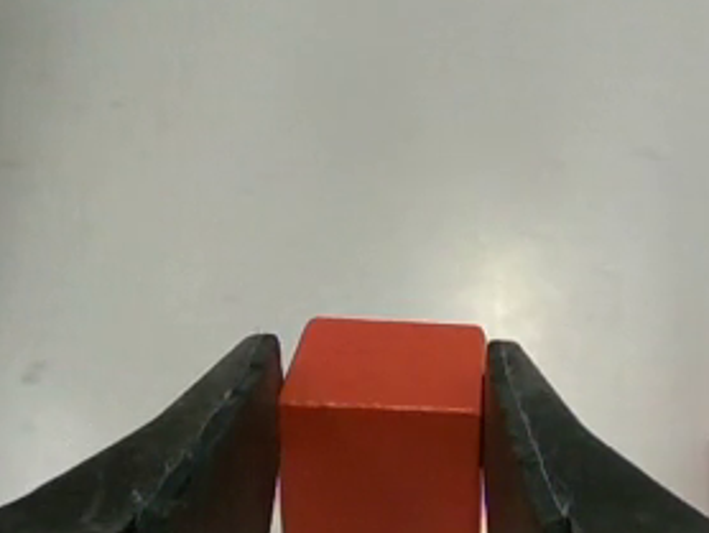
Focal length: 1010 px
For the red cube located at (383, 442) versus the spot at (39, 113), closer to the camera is the red cube located at (383, 442).
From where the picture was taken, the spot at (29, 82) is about 431 millimeters away.
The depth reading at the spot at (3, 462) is 362 millimeters.
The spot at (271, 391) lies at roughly 135 millimeters from the camera.
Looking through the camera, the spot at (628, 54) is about 413 millimeters away.
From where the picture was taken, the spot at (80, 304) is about 385 millimeters away.
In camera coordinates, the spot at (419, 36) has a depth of 425 millimeters.
